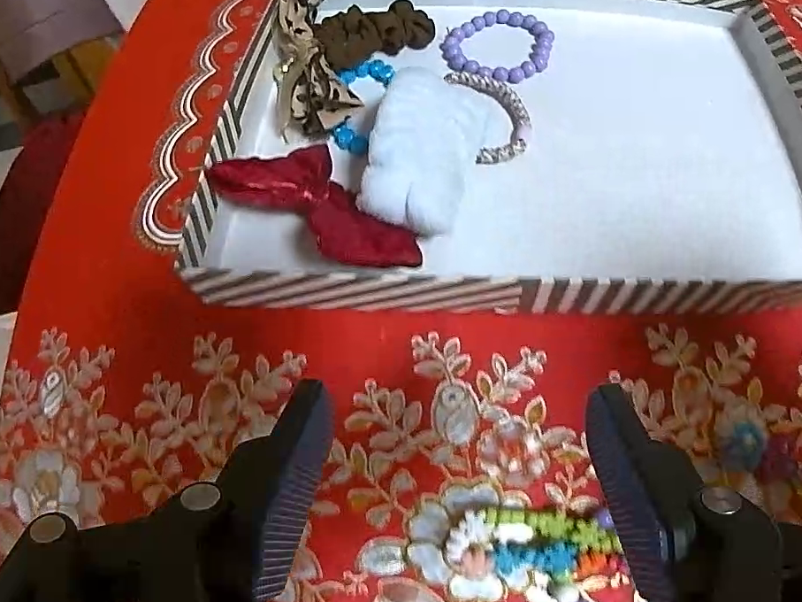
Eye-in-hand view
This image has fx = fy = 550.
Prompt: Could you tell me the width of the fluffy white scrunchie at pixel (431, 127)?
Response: approx. 4.7 cm

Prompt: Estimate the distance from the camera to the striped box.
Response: approx. 22.1 cm

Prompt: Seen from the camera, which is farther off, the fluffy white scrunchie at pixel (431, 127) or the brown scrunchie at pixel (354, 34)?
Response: the brown scrunchie

